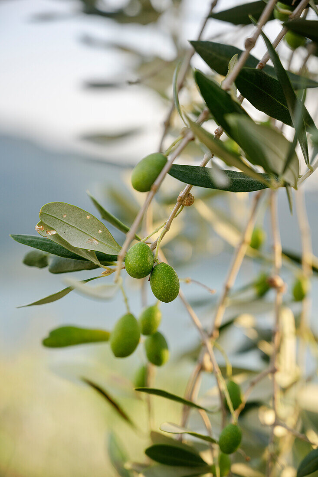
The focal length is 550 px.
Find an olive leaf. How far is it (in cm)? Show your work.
Position in the image: (210, 181)
Edges: (168, 172), (266, 186)
Apparent size = sqrt((266 - 168)^2 + (186 - 172)^2) = 99 px
True size ≈ 4.3 cm
Distance from the camera = focal length * true size / apparent size = 550 * 4.3 / 99 = 23.9 cm
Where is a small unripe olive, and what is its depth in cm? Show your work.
Position in the image: (125, 336)
Edges: (119, 357), (131, 313)
Apparent size = sqrt((131 - 119)^2 + (357 - 313)^2) = 46 px
True size ≈ 2.3 cm
Distance from the camera = focal length * true size / apparent size = 550 * 2.3 / 46 = 27.5 cm
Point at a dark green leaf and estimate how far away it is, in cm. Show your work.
Position in the image: (288, 96)
Edges: (261, 31), (308, 163)
Apparent size = sqrt((308 - 261)^2 + (163 - 31)^2) = 140 px
True size ≈ 5.9 cm
Distance from the camera = focal length * true size / apparent size = 550 * 5.9 / 140 = 23.2 cm
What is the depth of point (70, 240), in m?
0.249
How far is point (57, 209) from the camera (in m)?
0.250
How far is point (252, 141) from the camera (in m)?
0.211
